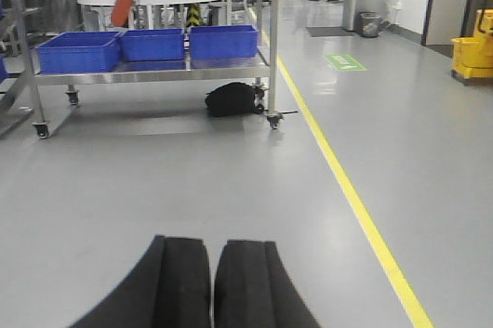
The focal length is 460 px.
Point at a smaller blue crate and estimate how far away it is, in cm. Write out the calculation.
Location: (76, 52)
Edges: (38, 53), (120, 51)
Span in the image = sqrt((120 - 38)^2 + (53 - 51)^2) = 82 px
Actual span ≈ 48.8 cm
Distance = focal length * actual span / span in the image = 460 * 48.8 / 82 = 273.8 cm
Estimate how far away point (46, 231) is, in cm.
184.8
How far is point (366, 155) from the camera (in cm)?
241.4
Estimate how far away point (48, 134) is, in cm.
280.1
